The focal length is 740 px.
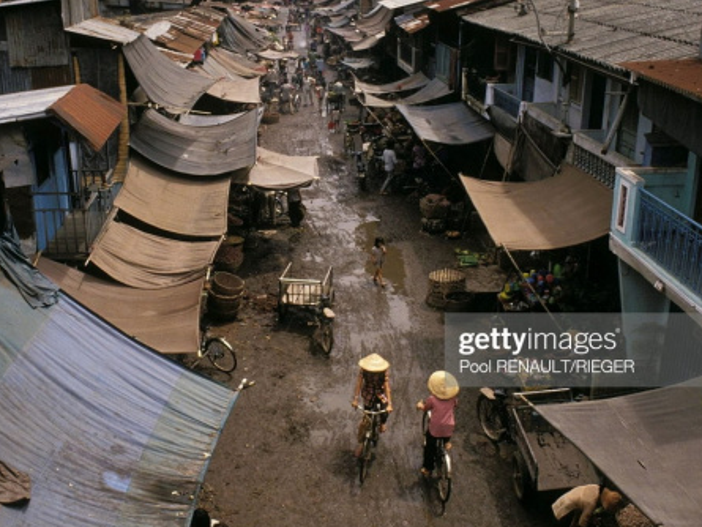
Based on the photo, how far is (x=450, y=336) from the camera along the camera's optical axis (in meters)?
16.3

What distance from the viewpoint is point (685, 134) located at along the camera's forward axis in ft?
33.7

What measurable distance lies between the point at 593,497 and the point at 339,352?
272 inches

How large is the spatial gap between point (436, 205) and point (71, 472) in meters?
15.5

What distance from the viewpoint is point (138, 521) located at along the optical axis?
25.3 ft

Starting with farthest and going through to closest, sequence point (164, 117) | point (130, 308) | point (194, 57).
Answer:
point (194, 57)
point (164, 117)
point (130, 308)

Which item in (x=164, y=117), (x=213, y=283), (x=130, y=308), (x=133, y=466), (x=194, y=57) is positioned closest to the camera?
(x=133, y=466)

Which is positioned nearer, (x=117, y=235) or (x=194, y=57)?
(x=117, y=235)

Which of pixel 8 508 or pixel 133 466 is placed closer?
pixel 8 508

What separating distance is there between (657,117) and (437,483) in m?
6.38

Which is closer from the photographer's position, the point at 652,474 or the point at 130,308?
the point at 652,474

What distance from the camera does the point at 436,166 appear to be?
26406mm

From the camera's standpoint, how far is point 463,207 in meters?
22.3

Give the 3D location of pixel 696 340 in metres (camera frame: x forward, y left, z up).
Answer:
(11.68, -5.33, -1.17)

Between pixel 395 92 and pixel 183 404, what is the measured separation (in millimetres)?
22767

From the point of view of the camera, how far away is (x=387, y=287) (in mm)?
18717

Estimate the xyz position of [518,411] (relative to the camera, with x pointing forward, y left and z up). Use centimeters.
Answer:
(1169, -258, -227)

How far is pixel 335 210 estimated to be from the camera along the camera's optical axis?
2434cm

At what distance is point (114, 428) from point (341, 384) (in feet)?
20.5

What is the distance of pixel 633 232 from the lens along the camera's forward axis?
1180 cm

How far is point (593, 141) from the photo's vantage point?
51.2ft

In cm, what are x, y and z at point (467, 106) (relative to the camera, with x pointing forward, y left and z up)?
(2438, -385, 521)

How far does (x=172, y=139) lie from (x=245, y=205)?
13.9 ft
